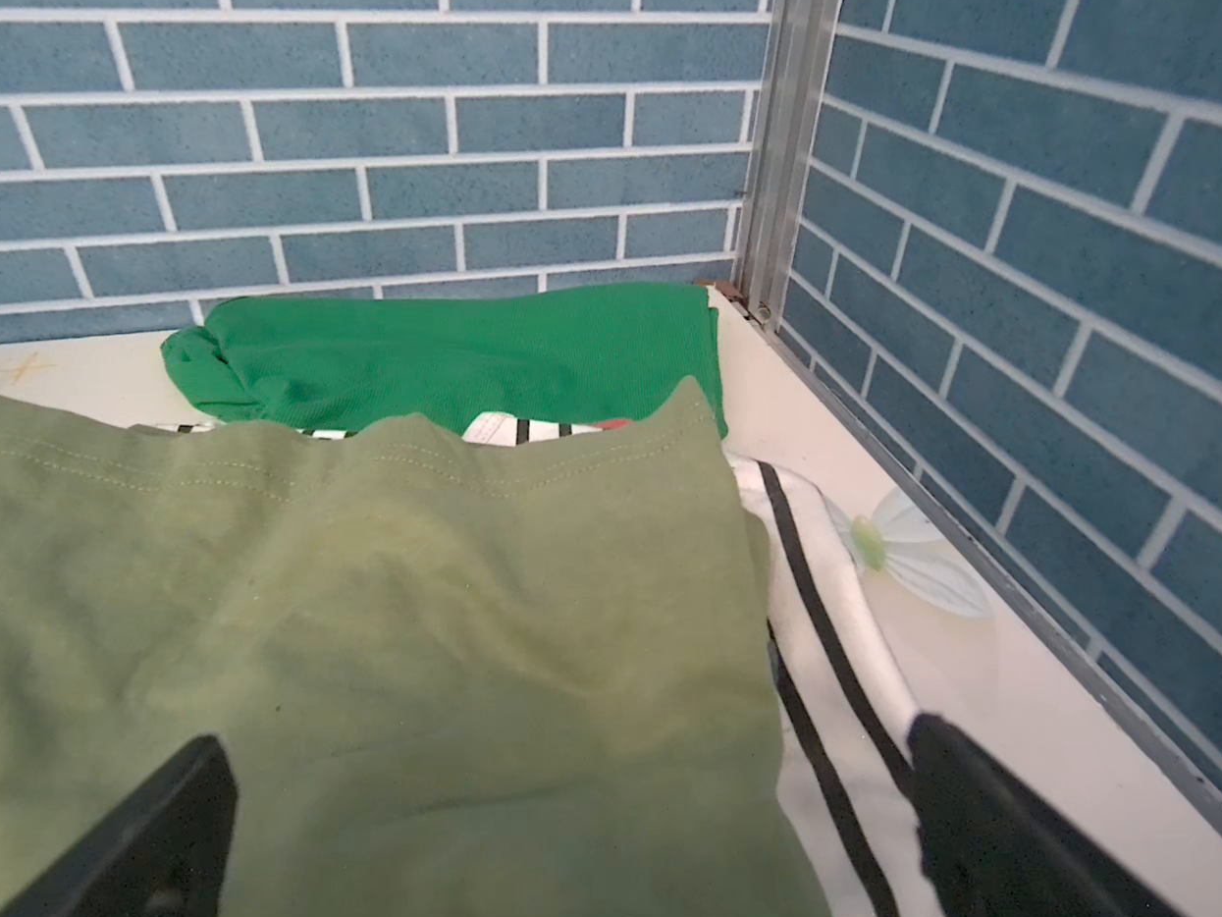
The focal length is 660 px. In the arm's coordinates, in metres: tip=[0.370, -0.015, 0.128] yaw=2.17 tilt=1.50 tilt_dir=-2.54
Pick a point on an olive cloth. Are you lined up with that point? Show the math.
Olive cloth: at (456, 636)
Spot straight below the gripper: (562, 902)
Gap right in the image ≈ -0.027 m
Gap up in the image ≈ 0.061 m
Image right, in the arm's axes = (cos(yaw), sin(yaw)) = (cos(2.17), sin(2.17)) = (-0.564, 0.826)
Image up, in the arm's axes = (-sin(yaw), cos(yaw)) = (-0.826, -0.564)
Move = gap right × image right + gap up × image up = -0.027 × (-0.564, 0.826) + 0.061 × (-0.826, -0.564) = (-0.035, -0.057) m
Target = tip + move = (0.370, -0.015) + (-0.035, -0.057) = (0.335, -0.072) m
Distance to move = √((-0.035)² + (-0.057)²) = 0.067 m
Lined up (within 0.02 m)? 0.067 ≥ 0.02, so no
